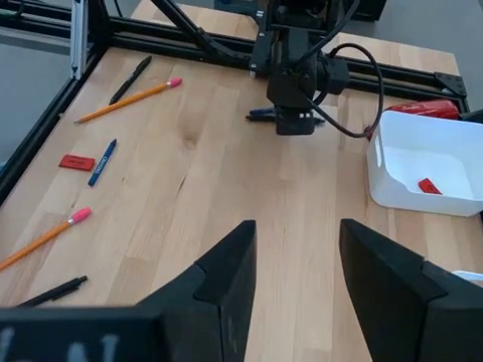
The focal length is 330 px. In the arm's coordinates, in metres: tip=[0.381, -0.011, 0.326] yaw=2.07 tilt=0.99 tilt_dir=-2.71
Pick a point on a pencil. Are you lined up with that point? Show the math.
Pencil: pixel (78, 216)
Where the gripper would land, going straight down: below the picture
Offset right in the picture ≈ -0.248 m
Offset up in the picture ≈ 0.173 m
Picture right, in the arm's axes = (cos(yaw), sin(yaw)) = (cos(2.07), sin(2.07)) = (-0.479, 0.878)
Picture up, in the arm's axes = (-sin(yaw), cos(yaw)) = (-0.878, -0.479)
Move = offset right × picture right + offset up × picture up = -0.248 × (-0.479, 0.878) + 0.173 × (-0.878, -0.479) = (-0.033, -0.301) m
New position = tip + move = (0.381, -0.011) + (-0.033, -0.301) = (0.348, -0.312) m
Length of the move = √((-0.033)² + (-0.301)²) = 0.303 m
Lined up (within 0.02 m)? 0.303 ≥ 0.02, so no
